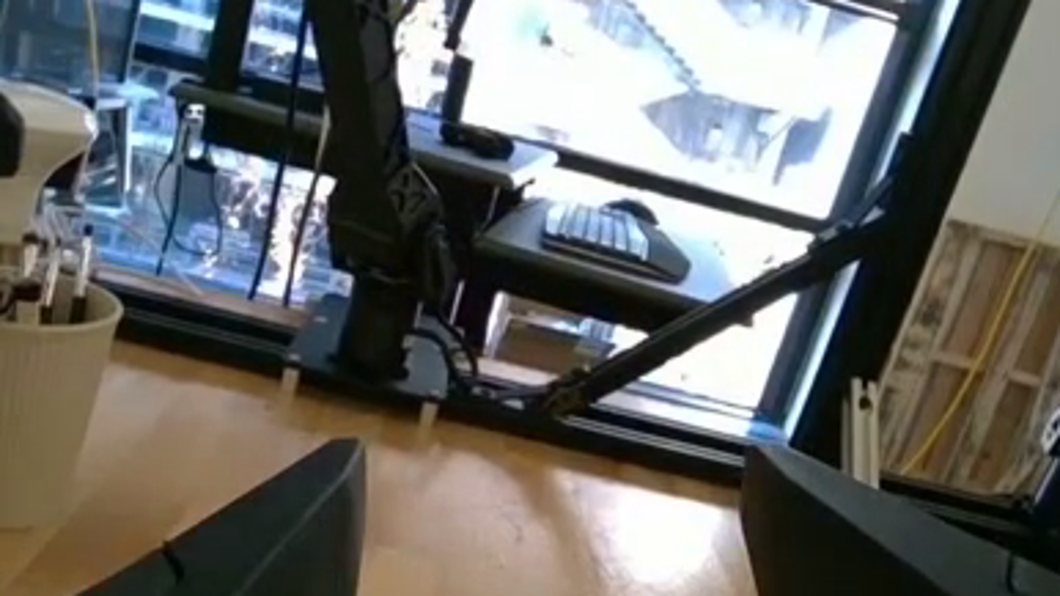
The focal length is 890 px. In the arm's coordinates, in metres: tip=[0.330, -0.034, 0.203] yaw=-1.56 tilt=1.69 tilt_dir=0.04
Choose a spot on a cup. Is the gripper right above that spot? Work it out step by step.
Cup: at (17, 405)
Where the gripper would land: below the picture
Offset right in the picture ~ -0.180 m
Offset up in the picture ~ 0.273 m
Picture right, in the arm's axes = (cos(yaw), sin(yaw)) = (cos(-1.56), sin(-1.56)) = (0.011, -1.000)
Picture up, in the arm's axes = (-sin(yaw), cos(yaw)) = (1.000, 0.011)
Move = offset right * picture right + offset up * picture up = -0.180 * (0.011, -1.000) + 0.273 * (1.000, 0.011) = (0.271, 0.183) m
Target = tip + move = (0.330, -0.034) + (0.271, 0.183) = (0.601, 0.149) m
Distance to move = sqrt(0.271**2 + 0.183**2) = 0.327 m
Lined up (within 0.02 m)? 0.327 >= 0.02, so no
